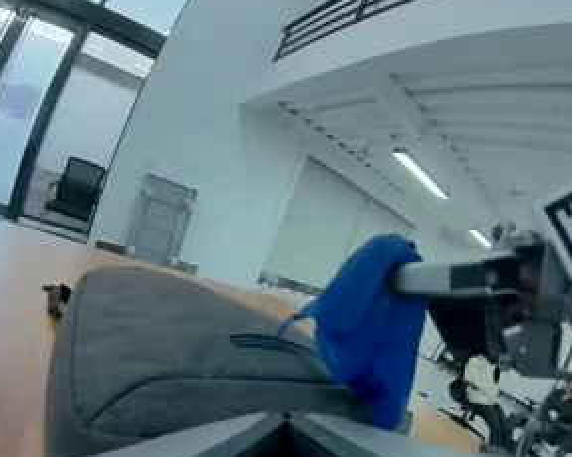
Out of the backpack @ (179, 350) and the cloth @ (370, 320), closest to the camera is the backpack.
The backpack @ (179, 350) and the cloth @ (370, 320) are 0.15 meters apart.
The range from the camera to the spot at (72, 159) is 3.09 meters.
